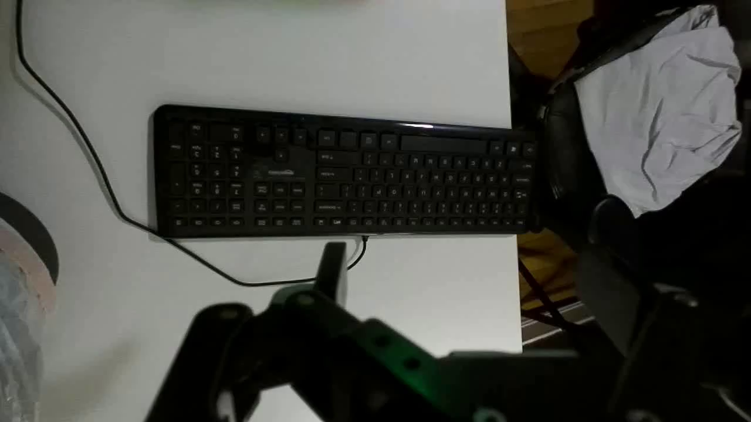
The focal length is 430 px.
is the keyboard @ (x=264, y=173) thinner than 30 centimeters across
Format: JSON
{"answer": true}
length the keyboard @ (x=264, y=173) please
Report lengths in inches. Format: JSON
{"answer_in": 17.4}
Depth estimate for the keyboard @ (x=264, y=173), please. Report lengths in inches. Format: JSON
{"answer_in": 18.2}
